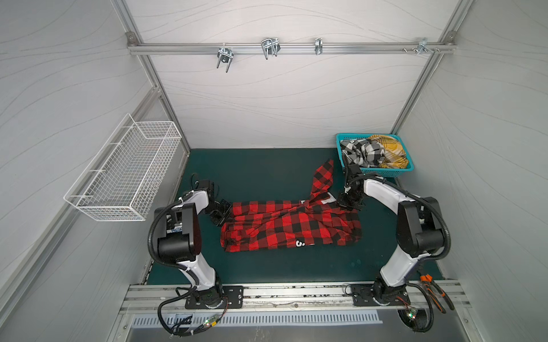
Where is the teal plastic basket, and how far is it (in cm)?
(387, 172), 105.7 cm
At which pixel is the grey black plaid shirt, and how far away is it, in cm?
(370, 151), 107.8 cm
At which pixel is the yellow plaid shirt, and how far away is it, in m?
(394, 157), 1.067 m
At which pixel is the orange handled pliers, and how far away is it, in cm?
(423, 276), 78.6 cm
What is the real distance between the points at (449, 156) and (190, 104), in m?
1.172
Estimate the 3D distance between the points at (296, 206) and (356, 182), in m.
0.320
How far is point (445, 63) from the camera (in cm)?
85.7
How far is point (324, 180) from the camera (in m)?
1.078
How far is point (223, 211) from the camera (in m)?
0.841
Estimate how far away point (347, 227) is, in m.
0.909
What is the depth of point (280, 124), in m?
1.151
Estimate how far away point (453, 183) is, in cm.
80.3
